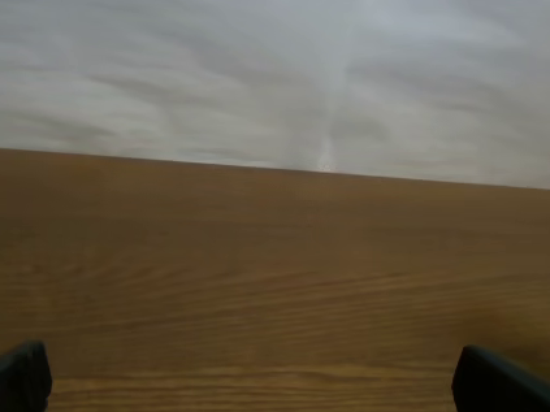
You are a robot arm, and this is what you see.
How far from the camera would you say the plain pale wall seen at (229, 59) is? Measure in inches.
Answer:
It's roughly 22.6 inches from the lens.
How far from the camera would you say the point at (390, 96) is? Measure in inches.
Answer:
Depth: 25.6 inches.
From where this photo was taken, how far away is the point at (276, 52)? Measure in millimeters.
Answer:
Close to 583 millimeters.
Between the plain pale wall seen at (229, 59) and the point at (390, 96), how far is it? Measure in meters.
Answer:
0.251 meters
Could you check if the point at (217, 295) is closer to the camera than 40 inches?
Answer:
yep
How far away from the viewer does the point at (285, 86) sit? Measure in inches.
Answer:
Somewhere near 24.0 inches.
